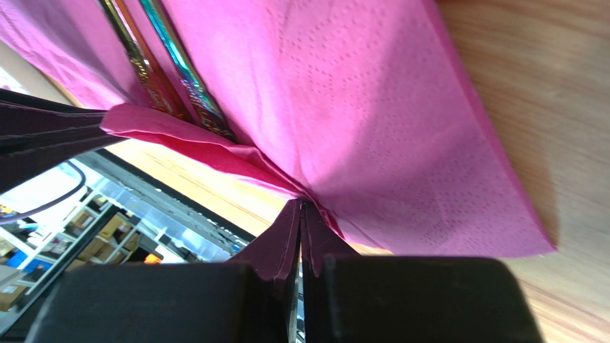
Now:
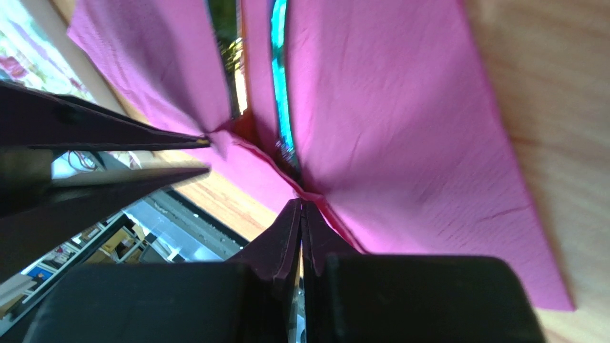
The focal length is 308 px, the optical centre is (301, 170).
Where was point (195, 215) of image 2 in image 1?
[158, 190]
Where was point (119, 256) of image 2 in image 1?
[117, 242]
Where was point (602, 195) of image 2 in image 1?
[571, 75]
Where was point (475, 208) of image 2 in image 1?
[411, 129]
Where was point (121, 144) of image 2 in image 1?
moved
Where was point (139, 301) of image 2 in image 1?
on the gripper
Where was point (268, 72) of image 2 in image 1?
out of view
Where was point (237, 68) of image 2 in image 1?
out of view
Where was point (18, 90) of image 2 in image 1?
moved
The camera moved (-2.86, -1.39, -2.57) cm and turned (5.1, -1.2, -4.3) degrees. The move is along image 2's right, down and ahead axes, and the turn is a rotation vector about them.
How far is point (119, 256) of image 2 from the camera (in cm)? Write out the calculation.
Same point in image 1: (117, 242)
Lens distortion: small
With the camera's turn undone = (117, 242) rotated by (-5.1, 1.2, 4.3) degrees = (116, 256)
Parallax in x = 116 - 119 = -3 px, too small to triangulate
Depth ≈ 388.4 cm
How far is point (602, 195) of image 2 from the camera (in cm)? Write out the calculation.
Same point in image 1: (571, 75)
Lens distortion: small
With the camera's turn undone = (571, 75) rotated by (-5.1, 1.2, 4.3) degrees = (582, 123)
Parallax in y = 123 - 195 = -72 px
Pixels from centre = 123 - 170 = -47 px
Depth = (focal length × move down - pixels from centre × move ahead) / parallax = (308 × (-1.39) - (-47) × (-2.57)) / (-72) = (-428.12 - 120.79) / (-72) = -548.91 / (-72) = 7.6 cm
